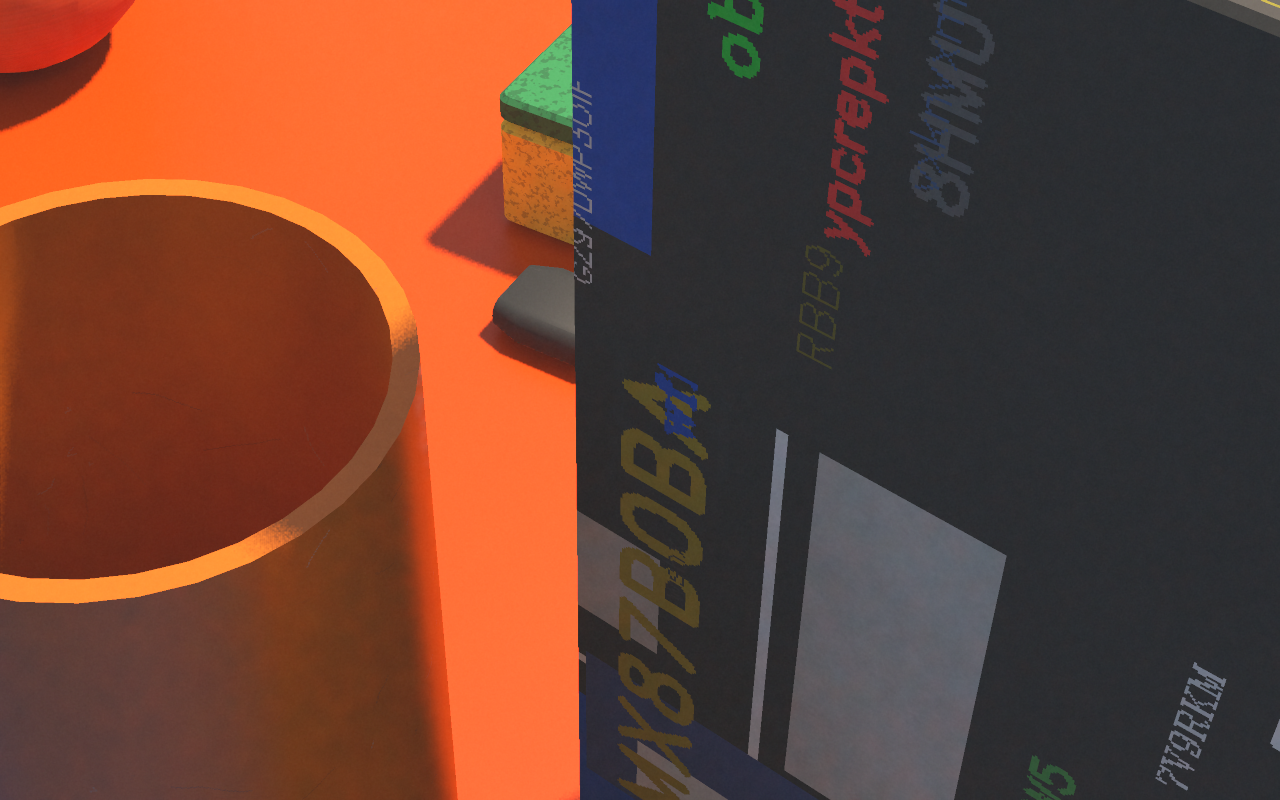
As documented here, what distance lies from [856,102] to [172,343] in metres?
0.11

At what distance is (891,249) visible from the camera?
0.19 m

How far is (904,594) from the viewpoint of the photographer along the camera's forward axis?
21.7 centimetres

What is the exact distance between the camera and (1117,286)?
0.17 m

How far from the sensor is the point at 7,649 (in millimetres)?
204

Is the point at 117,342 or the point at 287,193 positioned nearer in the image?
the point at 117,342

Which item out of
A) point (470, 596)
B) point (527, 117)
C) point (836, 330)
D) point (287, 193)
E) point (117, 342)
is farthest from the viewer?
point (287, 193)

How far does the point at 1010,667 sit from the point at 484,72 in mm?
269

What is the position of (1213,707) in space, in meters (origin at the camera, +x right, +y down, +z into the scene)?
(0.055, 0.030, 0.196)

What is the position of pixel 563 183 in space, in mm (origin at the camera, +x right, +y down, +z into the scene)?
(-15, -42, 398)

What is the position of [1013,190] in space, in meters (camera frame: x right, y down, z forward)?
(0.032, -0.018, 0.175)

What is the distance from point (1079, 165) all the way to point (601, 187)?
0.06 meters

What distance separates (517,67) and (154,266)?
0.702 feet

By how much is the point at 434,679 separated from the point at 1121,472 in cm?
9.8

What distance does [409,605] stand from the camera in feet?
0.76

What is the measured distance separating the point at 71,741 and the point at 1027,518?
10.1 centimetres

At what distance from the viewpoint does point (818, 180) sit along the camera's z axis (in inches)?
7.48

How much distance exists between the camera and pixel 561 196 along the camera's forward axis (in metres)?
0.40

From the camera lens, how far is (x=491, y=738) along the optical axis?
0.33m

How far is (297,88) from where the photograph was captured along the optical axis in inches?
17.58

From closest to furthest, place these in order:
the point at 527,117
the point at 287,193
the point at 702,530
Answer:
1. the point at 702,530
2. the point at 527,117
3. the point at 287,193

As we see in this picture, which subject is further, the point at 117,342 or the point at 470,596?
the point at 470,596

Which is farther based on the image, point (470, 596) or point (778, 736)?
point (470, 596)
